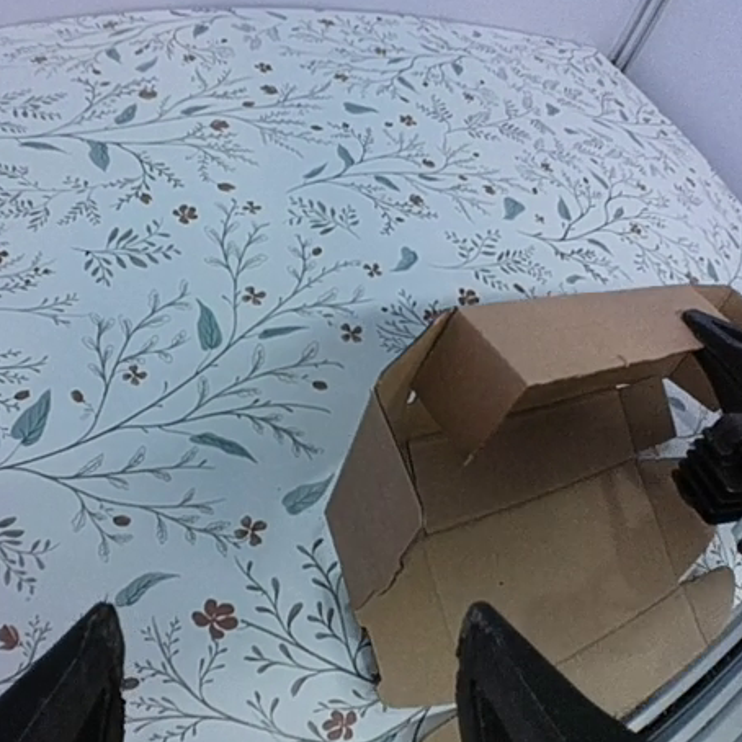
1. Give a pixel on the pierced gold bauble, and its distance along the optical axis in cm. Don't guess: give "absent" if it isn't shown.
absent
